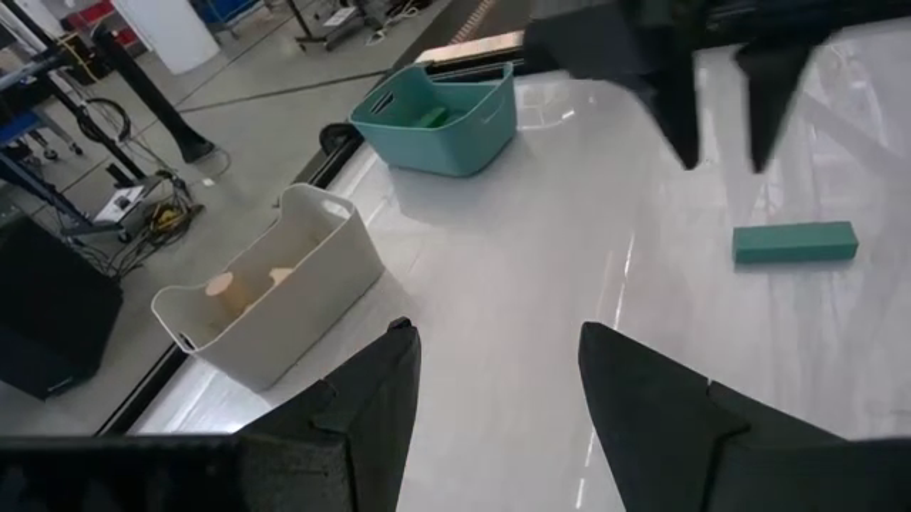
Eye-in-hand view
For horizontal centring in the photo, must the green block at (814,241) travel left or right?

left

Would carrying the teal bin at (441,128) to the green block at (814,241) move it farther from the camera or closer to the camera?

closer

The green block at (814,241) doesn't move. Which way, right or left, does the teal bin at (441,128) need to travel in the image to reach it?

right

